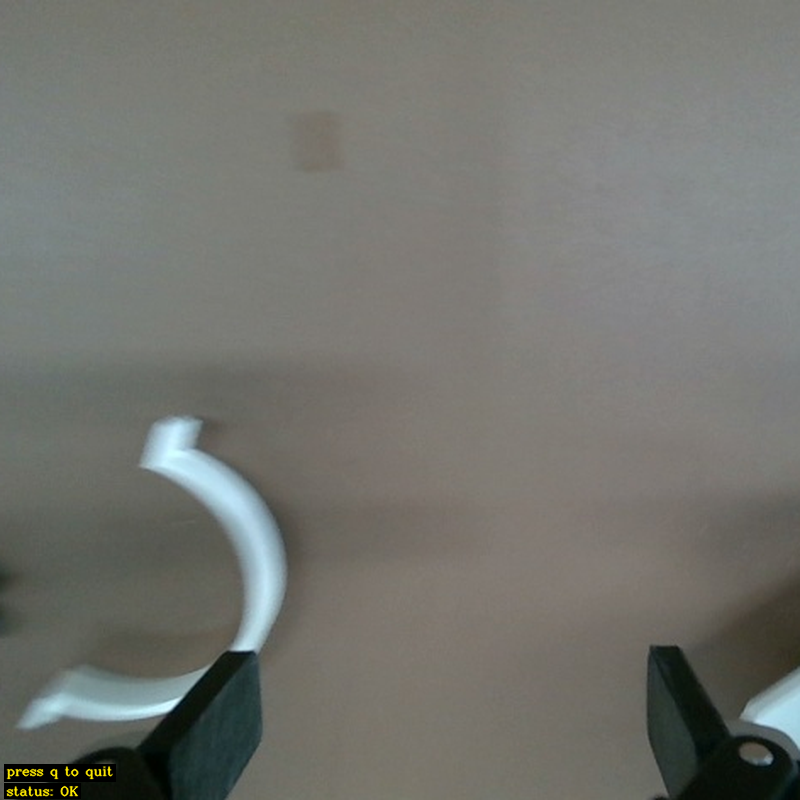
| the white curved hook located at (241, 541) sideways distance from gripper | Left: 14 cm. |
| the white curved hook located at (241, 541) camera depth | 38 cm. |
